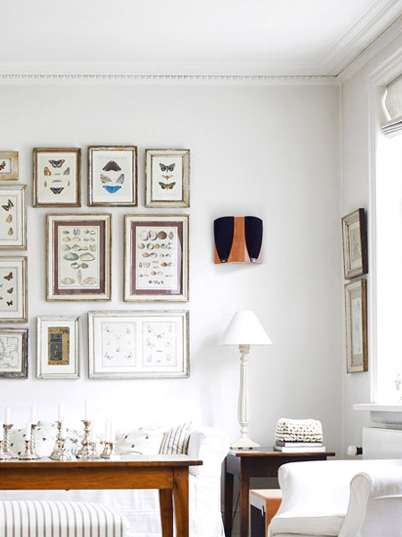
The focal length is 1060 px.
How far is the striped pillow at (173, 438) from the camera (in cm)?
647.7
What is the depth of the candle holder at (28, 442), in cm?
518.0
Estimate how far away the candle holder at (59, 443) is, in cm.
515.6
